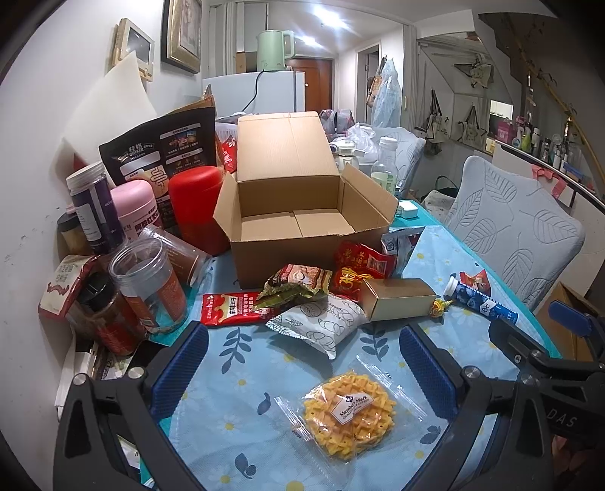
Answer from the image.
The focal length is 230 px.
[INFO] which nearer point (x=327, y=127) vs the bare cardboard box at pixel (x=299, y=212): The bare cardboard box at pixel (x=299, y=212)
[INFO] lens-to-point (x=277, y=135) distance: 52.8 cm
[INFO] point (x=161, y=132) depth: 33.1 cm
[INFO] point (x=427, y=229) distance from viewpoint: 48.2 cm
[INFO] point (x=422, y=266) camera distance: 37.9 cm
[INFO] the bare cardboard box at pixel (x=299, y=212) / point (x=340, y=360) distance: 36.4 cm
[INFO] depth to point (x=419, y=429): 16.3 cm
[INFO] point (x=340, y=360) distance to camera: 24.4 cm
